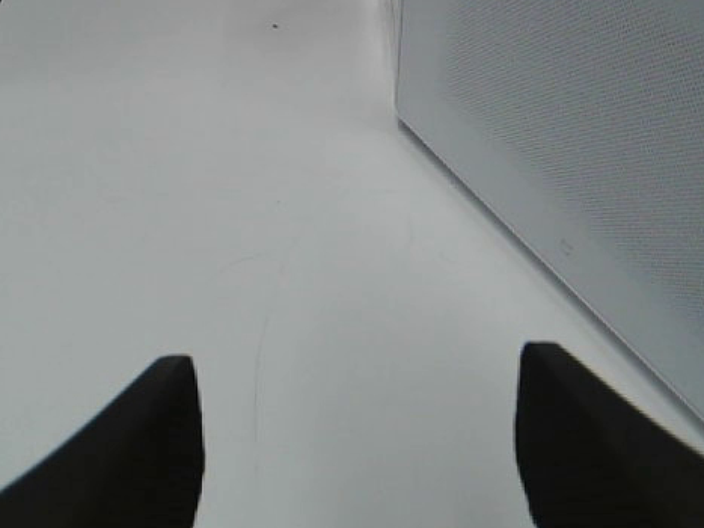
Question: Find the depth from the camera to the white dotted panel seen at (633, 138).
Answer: The white dotted panel seen at (633, 138) sits about 34 cm away.

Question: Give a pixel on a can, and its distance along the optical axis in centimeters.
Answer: I can't tell, because I don't see any can.

